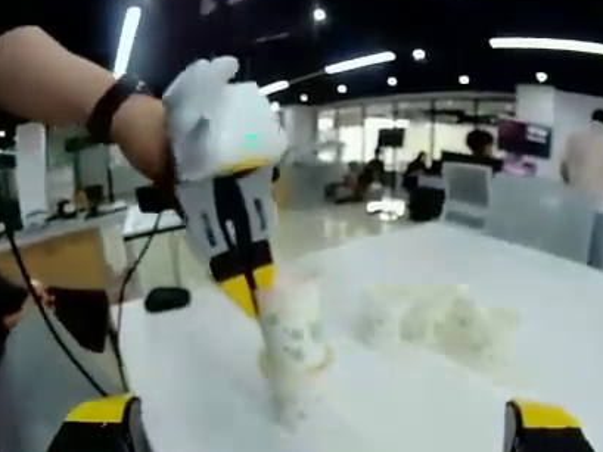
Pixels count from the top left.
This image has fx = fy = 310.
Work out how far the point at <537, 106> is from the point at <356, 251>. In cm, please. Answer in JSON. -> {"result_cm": 506}
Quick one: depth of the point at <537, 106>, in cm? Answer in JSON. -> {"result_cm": 375}
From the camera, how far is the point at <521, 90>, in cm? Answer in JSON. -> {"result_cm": 395}
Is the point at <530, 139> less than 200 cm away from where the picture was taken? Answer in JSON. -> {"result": false}
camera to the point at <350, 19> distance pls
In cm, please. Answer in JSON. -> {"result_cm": 357}
